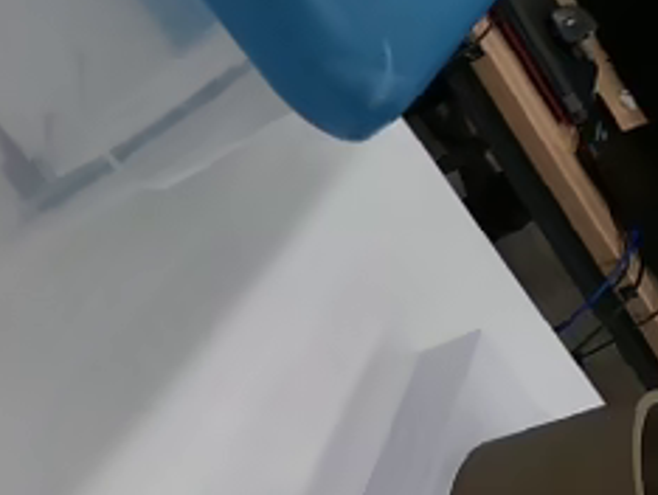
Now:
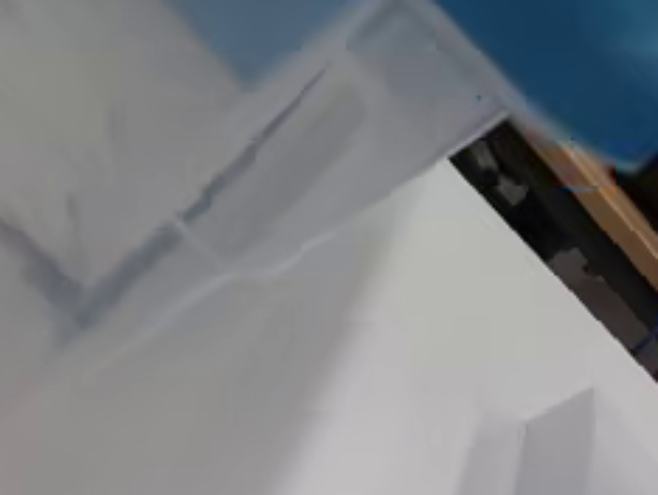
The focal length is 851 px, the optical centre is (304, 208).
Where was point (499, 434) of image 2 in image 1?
[394, 357]
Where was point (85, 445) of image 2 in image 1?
[34, 305]
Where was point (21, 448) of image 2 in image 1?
out of view
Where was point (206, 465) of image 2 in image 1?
[132, 337]
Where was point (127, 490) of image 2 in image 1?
[64, 344]
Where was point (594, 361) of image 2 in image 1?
[500, 312]
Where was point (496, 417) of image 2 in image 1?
[395, 343]
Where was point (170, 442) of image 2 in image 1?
[104, 315]
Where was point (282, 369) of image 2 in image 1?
[210, 274]
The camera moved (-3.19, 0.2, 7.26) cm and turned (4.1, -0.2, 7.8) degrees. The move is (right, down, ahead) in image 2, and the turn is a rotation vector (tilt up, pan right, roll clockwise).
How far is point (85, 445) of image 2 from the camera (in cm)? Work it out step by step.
Match in image 1: (34, 305)
Lens distortion: small
With the camera's turn undone = (34, 305) rotated by (-4.1, 0.2, -7.8) degrees = (54, 403)
Disparity in y = 403 - 445 = -42 px
Pixels from centre = 403 - 208 = 195 px
Depth = (focal length · move down - pixels from centre · move ahead) / disparity = (851 · 0.2 - 195 · 7.26) / (-42) = (170.2 - 1415.7) / (-42) = -1245.5 / (-42) = 29.7 cm
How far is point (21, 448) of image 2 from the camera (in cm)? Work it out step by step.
Match in image 1: out of view, so can't triangulate
Estimated depth ≈ 28.2 cm
